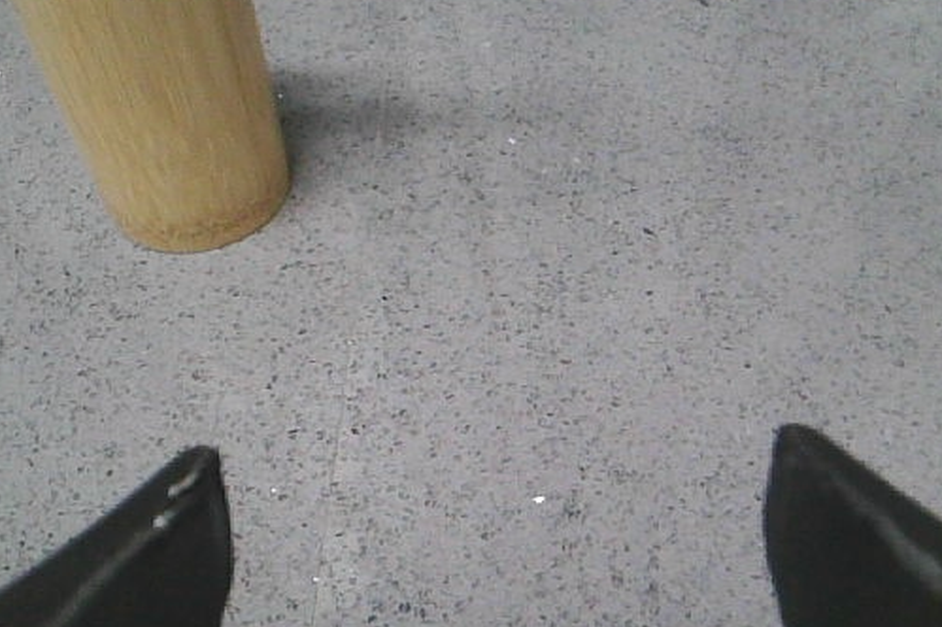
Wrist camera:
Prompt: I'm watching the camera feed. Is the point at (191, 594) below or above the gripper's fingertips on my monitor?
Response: The point at (191, 594) appears below the gripper's fingertips in the picture.

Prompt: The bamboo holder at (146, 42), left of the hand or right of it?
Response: For the bamboo holder at (146, 42), it's left.

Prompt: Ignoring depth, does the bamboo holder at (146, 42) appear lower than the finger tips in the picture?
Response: No.

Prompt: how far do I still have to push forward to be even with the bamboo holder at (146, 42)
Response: Still 0.211 m.

